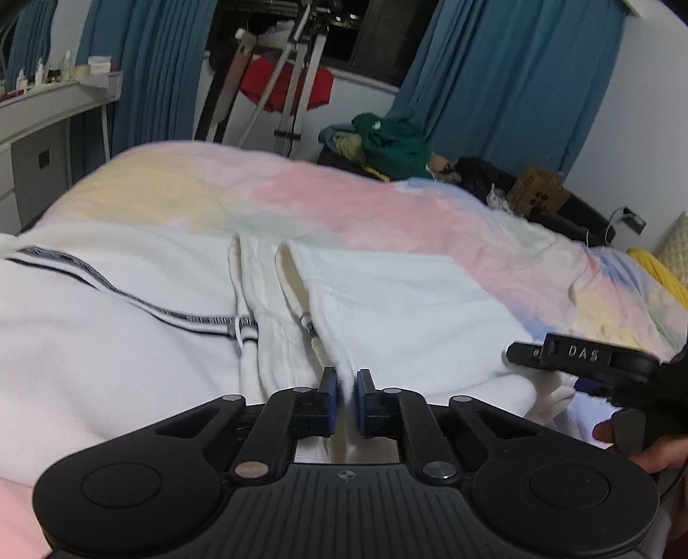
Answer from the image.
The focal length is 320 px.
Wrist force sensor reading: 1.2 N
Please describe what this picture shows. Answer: The picture shows a black two-jawed gripper in front of a folded white garment lying on a bed with a multicoloured pastel cover, with a hand at the right edge and a furnished room behind.
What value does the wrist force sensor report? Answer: The wrist force sensor reports 1.2 N.
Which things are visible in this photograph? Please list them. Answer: The visible things include a white garment with a zip, a bed with a pastel cover, blue curtains, a white desk, a pile of cloth, black gripper jaws and part of a hand.
What depth does the camera see pixel (x=296, y=115) at? Answer: 108.6 centimetres
Tell me which of pixel (x=532, y=215) and the bed at pixel (x=387, y=207) sits nearer to the lens. Answer: The bed at pixel (x=387, y=207)
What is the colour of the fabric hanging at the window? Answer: The fabric hanging at the window is blue.
